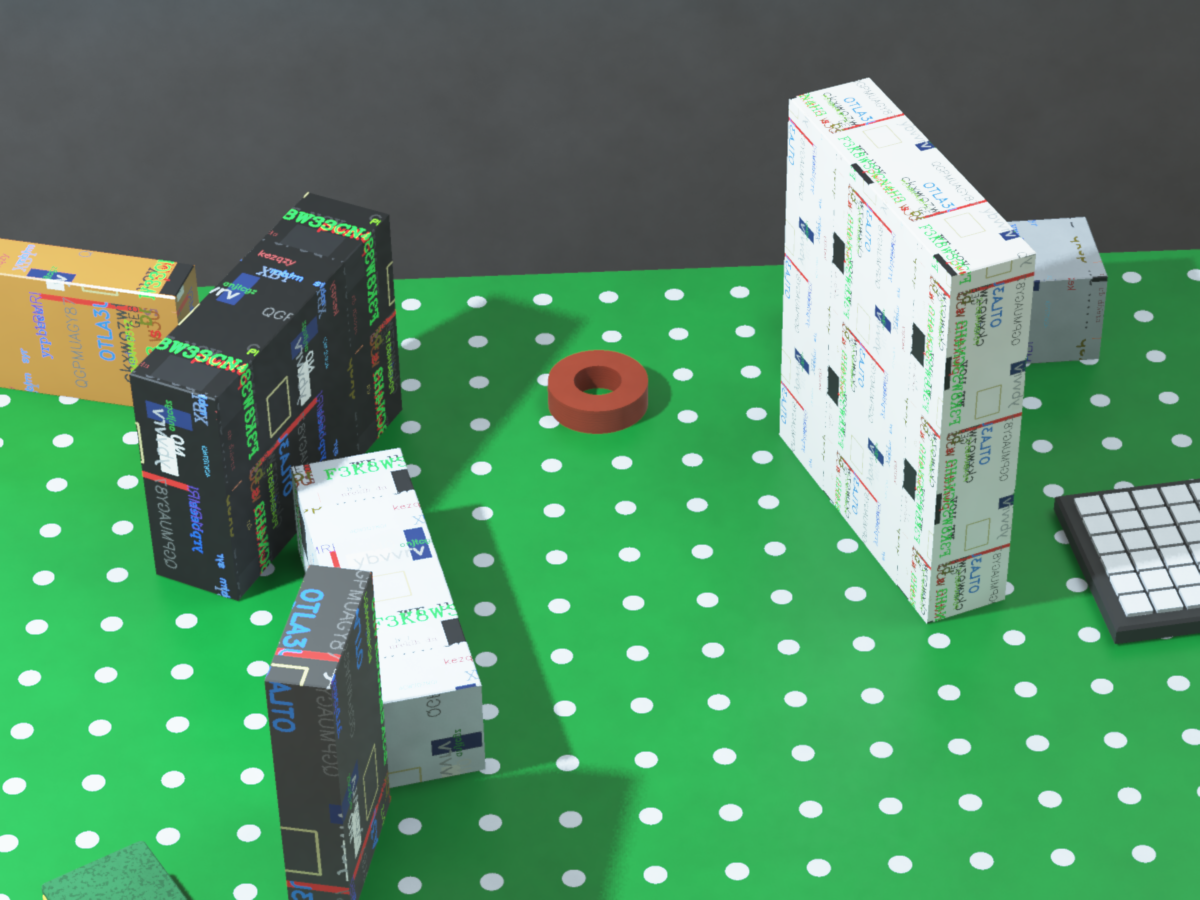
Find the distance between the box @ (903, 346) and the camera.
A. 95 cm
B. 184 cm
B

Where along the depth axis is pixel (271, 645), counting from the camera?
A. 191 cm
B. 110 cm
A

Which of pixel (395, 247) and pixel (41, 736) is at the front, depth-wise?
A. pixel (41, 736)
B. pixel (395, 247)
A

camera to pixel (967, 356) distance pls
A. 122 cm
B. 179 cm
B

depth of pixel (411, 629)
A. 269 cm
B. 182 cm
B

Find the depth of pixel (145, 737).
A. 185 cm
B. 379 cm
A

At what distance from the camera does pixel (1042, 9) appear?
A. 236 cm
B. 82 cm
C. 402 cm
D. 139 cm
A

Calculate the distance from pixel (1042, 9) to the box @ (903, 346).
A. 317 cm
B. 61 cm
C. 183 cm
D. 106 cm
B

